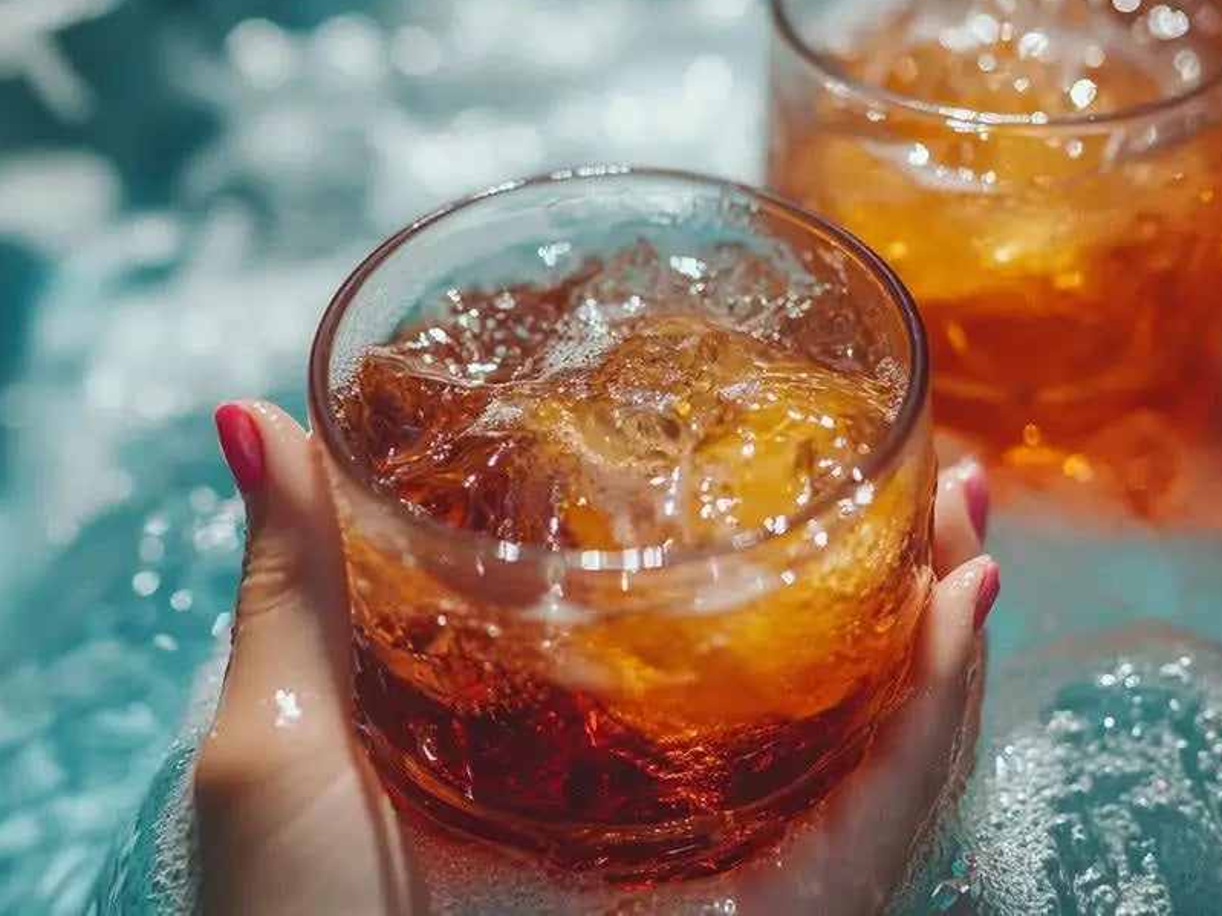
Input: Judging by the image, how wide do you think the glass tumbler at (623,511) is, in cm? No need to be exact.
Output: 8 cm.
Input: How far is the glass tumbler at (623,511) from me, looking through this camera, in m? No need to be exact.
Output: 0.38 m.
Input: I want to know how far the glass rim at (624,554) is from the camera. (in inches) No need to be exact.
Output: 14 in.
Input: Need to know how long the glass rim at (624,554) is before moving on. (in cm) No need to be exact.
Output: 8 cm.
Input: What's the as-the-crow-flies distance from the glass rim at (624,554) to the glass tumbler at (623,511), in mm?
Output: 22 mm.
